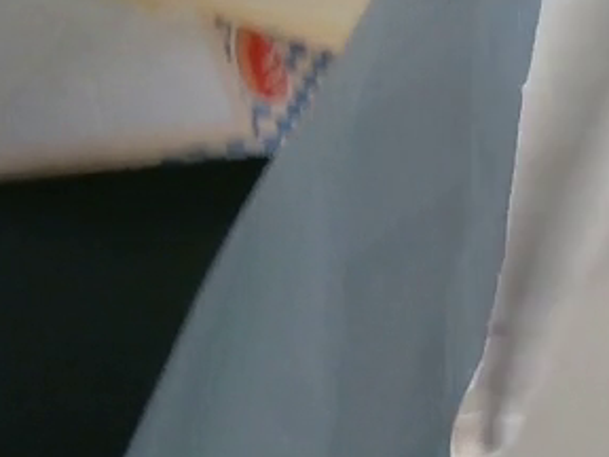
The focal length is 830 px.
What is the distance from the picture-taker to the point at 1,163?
407 millimetres

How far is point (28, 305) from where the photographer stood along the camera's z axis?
1.305ft

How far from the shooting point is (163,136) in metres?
0.437

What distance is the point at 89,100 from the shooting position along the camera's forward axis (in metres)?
0.431

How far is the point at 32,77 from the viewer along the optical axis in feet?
1.400

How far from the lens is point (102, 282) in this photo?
0.423 meters

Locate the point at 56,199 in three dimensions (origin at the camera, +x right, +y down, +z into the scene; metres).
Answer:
(-0.121, -0.013, 0.433)

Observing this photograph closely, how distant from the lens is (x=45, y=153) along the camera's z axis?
0.415 m

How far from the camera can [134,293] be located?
42.9cm

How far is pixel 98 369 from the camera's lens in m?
0.399
